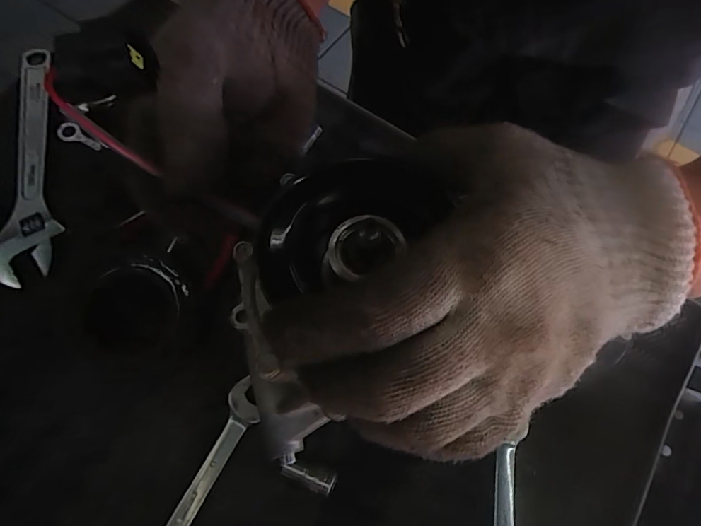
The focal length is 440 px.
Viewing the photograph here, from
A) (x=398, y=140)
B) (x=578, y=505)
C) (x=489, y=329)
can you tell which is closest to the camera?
(x=489, y=329)

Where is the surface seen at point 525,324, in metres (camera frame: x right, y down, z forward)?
(0.058, 0.020, 0.139)

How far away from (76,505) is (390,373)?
1.007 ft

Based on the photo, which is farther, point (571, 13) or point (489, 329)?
point (571, 13)

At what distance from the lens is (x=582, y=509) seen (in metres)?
0.304

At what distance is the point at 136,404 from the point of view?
1.145ft

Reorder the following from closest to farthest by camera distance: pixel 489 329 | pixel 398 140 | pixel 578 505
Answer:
pixel 489 329, pixel 578 505, pixel 398 140

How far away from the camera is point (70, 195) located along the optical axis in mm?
417

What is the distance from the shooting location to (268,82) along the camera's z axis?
245 millimetres

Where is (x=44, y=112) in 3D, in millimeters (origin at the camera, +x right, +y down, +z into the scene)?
(-285, -143, 453)

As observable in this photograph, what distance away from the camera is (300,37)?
26.5 centimetres

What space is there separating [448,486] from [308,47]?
0.315 m

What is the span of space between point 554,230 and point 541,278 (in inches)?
0.73

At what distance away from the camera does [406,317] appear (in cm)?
13.8

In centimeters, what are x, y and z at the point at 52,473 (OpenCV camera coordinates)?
(-20.6, 14.8, 33.2)

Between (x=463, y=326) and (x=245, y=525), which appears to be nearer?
(x=463, y=326)

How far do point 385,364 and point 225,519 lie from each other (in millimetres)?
254

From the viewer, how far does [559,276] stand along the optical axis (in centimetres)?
14.1

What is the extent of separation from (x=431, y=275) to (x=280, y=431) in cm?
15.9

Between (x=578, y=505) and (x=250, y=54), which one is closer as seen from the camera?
(x=250, y=54)

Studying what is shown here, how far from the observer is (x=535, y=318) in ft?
0.455

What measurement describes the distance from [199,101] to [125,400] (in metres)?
0.239

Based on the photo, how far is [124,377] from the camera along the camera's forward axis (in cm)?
34.9
